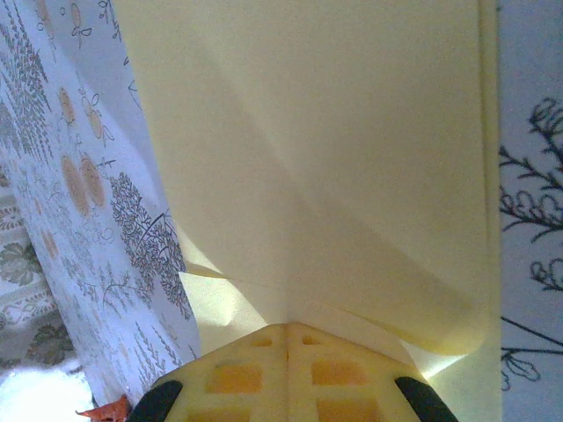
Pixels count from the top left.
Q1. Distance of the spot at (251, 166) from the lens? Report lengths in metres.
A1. I'd estimate 0.083 m.

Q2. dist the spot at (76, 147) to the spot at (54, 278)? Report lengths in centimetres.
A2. About 31.4 cm, straight-line.

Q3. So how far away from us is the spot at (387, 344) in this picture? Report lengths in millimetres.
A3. I'd estimate 70 mm.

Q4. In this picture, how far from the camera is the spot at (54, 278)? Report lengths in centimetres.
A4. I'd say 42.0 cm.

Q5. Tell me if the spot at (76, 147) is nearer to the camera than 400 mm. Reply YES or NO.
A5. YES

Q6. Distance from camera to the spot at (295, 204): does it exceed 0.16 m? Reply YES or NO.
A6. NO

